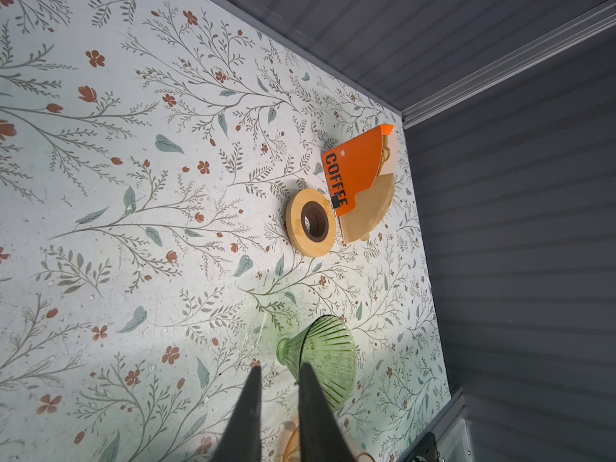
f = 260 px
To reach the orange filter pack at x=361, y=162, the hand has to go right.
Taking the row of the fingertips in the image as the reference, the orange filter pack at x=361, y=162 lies above it.
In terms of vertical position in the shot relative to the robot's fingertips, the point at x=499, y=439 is further down.
